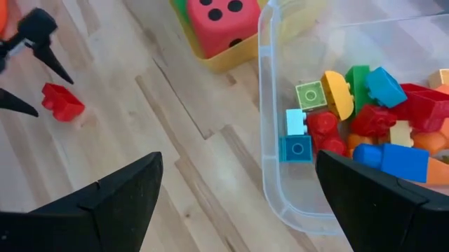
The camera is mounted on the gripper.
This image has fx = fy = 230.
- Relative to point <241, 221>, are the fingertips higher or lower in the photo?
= higher
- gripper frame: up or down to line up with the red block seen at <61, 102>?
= down
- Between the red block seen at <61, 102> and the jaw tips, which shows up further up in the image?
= the red block seen at <61, 102>
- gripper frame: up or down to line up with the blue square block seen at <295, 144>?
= down
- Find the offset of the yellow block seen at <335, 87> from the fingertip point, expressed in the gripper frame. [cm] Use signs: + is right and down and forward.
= 12.3, -0.4, 17.4
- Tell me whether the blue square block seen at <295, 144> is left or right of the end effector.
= right
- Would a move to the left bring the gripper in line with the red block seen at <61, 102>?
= yes
